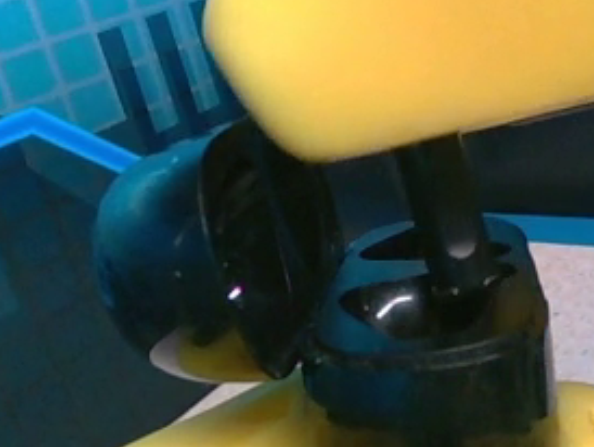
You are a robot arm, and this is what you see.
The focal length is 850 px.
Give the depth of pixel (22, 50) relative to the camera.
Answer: About 59.0 centimeters from the camera.
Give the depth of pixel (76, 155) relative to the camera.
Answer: I'd say 62.2 centimeters.
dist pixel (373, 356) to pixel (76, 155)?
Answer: Roughly 58.3 centimeters.
